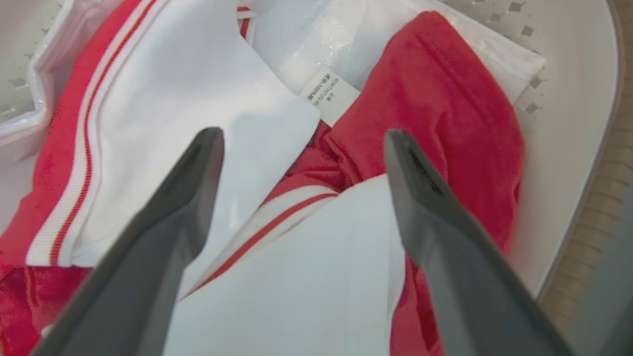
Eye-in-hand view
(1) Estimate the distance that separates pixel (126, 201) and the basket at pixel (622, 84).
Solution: 21.1 cm
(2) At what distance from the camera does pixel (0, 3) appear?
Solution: 14.5 cm
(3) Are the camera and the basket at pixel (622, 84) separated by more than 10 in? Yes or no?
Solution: no
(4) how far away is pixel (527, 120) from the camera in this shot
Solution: 18.6 cm
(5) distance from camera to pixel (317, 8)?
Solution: 22.3 cm
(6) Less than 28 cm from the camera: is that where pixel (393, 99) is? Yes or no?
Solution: yes
